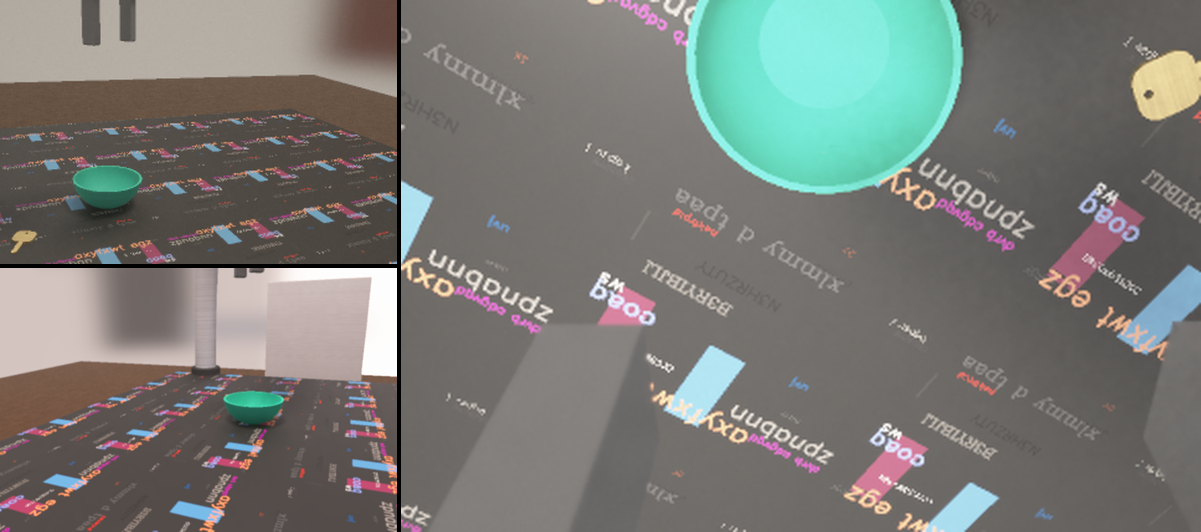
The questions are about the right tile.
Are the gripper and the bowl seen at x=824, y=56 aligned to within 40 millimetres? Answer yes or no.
yes
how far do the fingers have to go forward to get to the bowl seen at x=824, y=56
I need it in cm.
23 centimetres
